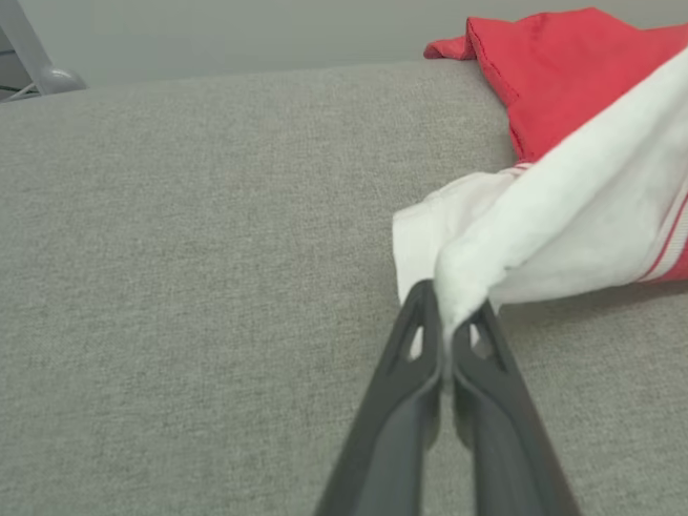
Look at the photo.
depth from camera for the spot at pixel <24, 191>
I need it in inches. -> 10.6 inches.
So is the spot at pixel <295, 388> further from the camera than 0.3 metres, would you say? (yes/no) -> No.
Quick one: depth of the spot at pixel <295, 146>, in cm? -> 26.9 centimetres.
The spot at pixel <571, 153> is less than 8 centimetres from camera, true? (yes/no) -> No.
